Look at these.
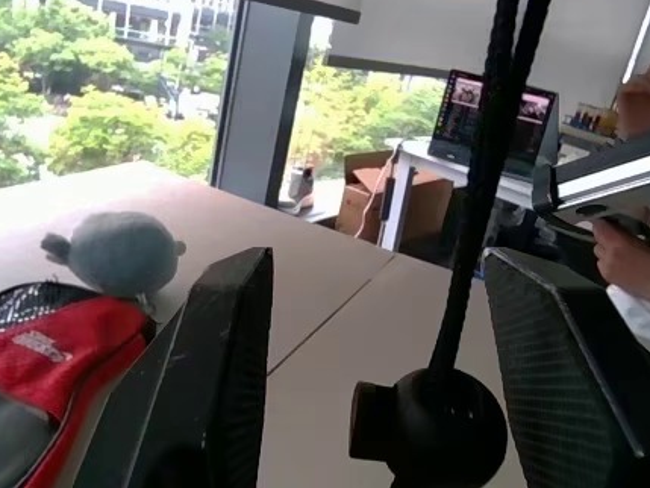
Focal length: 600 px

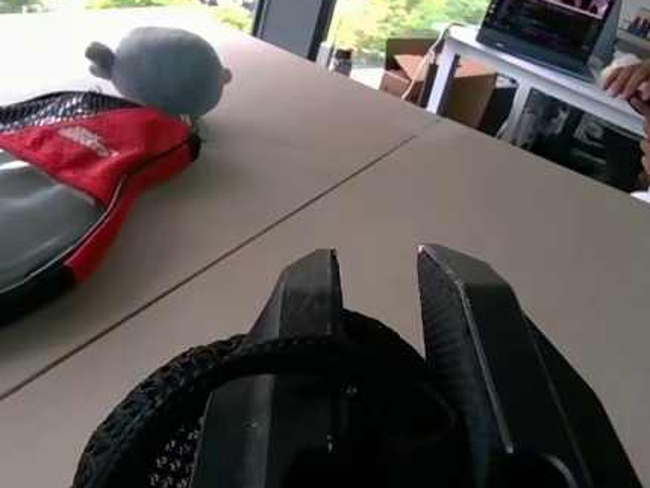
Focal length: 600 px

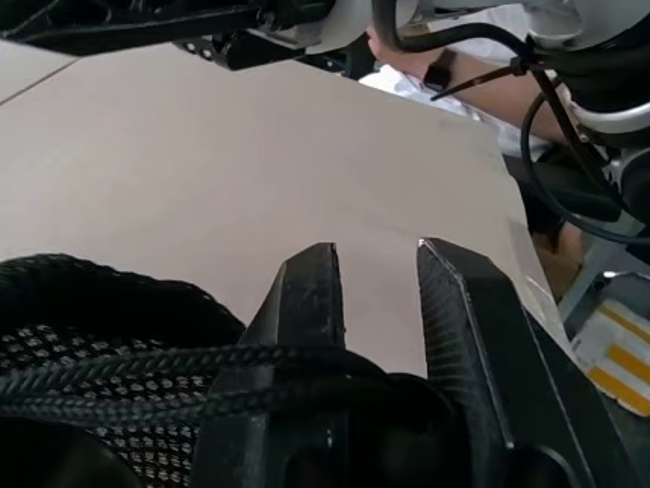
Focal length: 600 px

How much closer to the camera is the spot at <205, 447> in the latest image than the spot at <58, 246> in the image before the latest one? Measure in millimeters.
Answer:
218 mm
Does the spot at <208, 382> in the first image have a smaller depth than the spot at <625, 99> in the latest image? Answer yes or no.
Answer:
Yes
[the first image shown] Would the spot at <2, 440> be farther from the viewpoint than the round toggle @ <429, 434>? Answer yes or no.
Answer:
Yes
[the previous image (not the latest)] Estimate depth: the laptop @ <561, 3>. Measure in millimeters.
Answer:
Around 1455 mm
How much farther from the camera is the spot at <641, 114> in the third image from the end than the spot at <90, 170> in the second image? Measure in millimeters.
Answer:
468 mm
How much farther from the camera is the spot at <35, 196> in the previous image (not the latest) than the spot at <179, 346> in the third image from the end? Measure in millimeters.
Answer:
232 mm
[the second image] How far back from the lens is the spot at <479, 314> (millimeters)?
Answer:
Around 74 mm
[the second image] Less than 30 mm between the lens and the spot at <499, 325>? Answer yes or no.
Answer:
No
